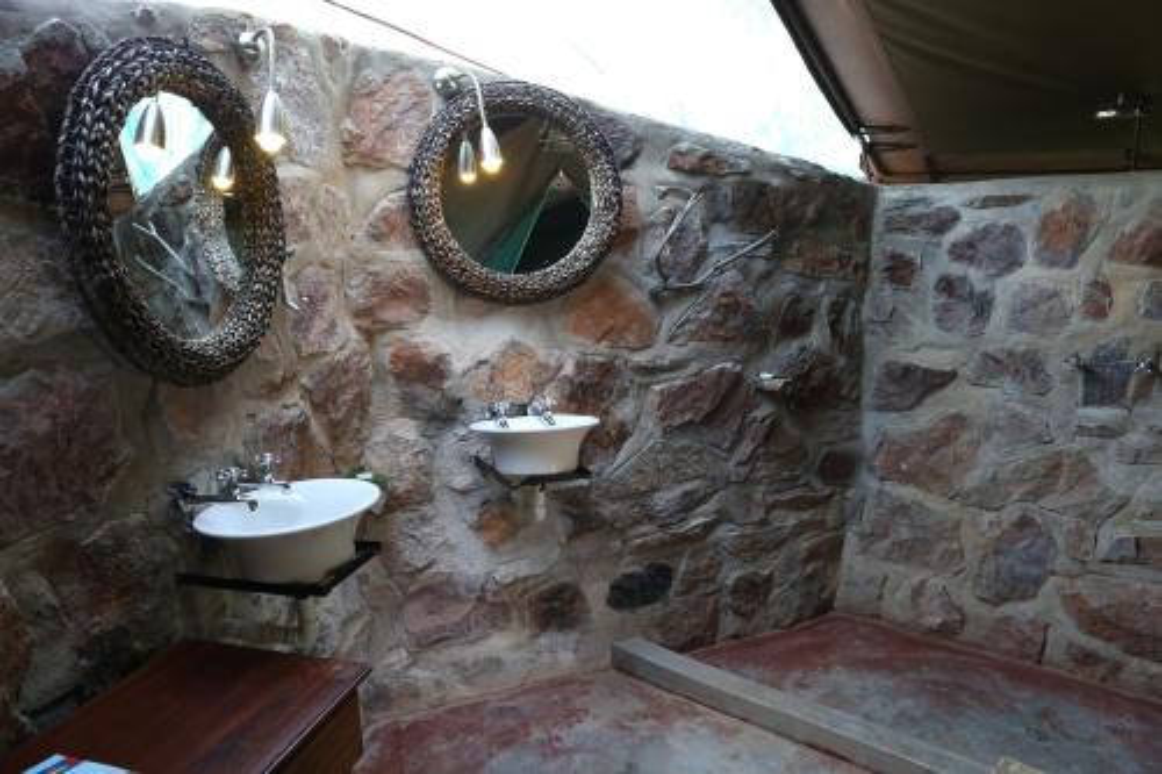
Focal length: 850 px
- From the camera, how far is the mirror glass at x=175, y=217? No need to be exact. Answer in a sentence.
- It's about 1.7 meters away.
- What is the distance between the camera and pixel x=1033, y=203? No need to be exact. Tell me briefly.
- 2.7 meters.
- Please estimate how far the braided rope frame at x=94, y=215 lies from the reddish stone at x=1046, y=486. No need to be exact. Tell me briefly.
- ~2.7 meters
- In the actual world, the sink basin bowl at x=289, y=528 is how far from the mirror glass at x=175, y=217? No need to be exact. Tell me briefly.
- Roughly 0.7 meters.
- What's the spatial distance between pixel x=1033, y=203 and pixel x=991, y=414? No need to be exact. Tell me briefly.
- Straight line: 0.7 meters.
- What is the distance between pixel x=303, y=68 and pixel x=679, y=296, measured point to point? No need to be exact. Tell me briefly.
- Around 1.2 meters, point to point.
